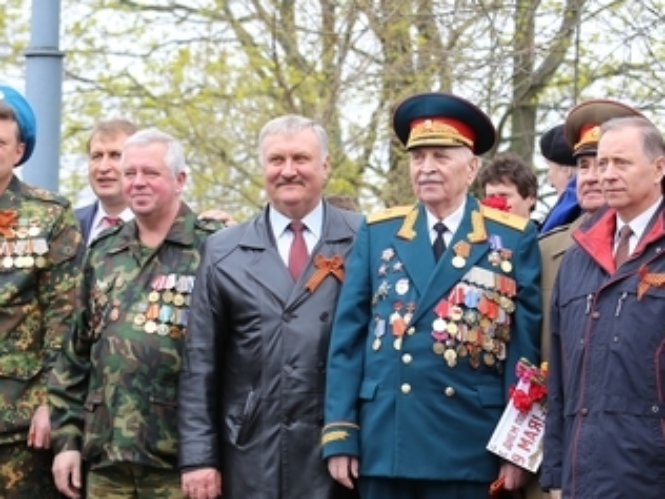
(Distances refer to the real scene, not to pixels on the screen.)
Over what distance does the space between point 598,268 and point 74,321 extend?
7.30 feet

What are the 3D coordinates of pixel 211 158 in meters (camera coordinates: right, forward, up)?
(-1.27, 21.66, 0.95)

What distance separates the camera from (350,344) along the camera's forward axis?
7.64 metres

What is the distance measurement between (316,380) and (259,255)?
550 mm

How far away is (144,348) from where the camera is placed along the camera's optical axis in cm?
800

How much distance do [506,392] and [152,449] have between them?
1387mm

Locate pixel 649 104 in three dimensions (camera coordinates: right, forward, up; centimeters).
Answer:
(299, 1933, 137)

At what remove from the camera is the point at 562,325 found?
7.28 meters

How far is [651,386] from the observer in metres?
6.99

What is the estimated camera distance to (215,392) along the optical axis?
7.85 meters

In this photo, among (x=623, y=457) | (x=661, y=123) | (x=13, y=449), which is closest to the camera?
(x=623, y=457)

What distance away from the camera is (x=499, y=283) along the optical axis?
300 inches

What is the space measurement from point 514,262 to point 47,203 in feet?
6.75

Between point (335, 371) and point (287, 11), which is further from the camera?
point (287, 11)

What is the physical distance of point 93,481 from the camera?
8037 millimetres

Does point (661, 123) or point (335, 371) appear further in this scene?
point (661, 123)

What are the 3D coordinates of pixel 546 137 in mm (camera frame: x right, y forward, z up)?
(1008, 9663, 526)

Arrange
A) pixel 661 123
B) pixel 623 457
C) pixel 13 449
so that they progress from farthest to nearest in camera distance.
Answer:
1. pixel 661 123
2. pixel 13 449
3. pixel 623 457

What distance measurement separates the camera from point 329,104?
67.2ft

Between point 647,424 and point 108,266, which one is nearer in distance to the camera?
point 647,424

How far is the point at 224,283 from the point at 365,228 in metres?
0.59

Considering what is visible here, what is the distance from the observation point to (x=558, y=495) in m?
7.11

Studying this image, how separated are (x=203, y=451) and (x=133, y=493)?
17.8 inches
